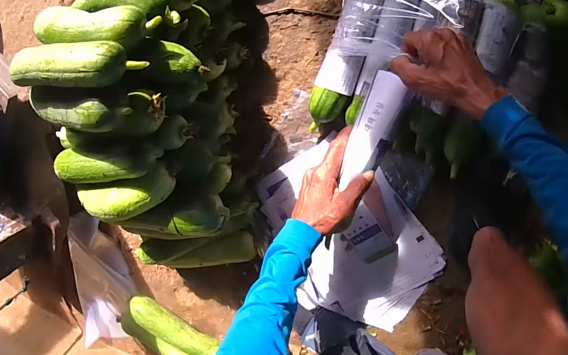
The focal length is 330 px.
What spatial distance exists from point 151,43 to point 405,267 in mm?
558

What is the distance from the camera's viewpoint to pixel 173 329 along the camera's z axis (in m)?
0.670

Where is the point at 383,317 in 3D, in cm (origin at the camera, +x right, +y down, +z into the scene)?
(20.0, 28.9, 61.1)

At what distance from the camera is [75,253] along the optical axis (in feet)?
2.439

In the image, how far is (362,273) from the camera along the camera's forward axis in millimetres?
589

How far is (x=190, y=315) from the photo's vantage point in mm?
728

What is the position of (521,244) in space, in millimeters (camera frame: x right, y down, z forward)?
(463, 123, 513)

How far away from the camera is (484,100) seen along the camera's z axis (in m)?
0.289

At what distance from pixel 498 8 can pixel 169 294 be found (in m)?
0.867

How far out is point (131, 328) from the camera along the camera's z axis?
0.741 metres

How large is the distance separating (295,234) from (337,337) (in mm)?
311

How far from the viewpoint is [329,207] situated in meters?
0.408

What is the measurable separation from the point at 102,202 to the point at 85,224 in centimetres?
38.4

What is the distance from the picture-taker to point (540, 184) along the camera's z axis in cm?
24.9

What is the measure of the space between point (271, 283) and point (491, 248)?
0.284 metres

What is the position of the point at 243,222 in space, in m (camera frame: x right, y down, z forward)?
(-0.069, 0.075, 0.554)

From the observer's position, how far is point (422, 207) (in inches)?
21.53
